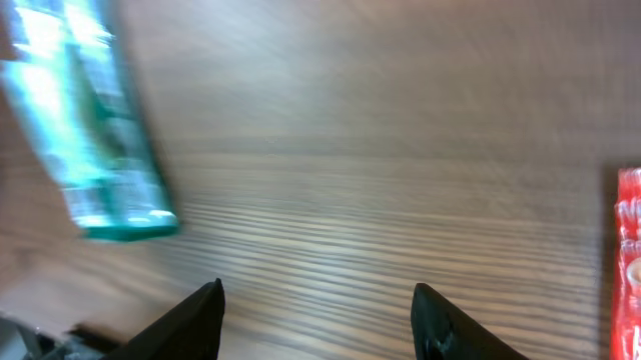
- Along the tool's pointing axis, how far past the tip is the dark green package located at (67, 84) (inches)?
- Around 8.0 in.
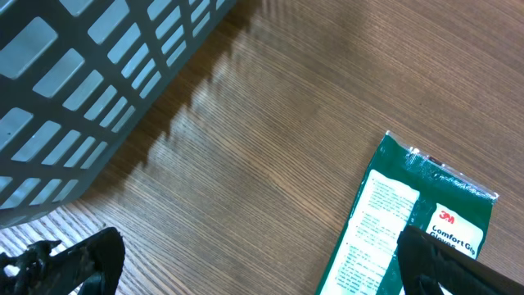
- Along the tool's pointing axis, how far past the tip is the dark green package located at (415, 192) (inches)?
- Around 5.9 in.
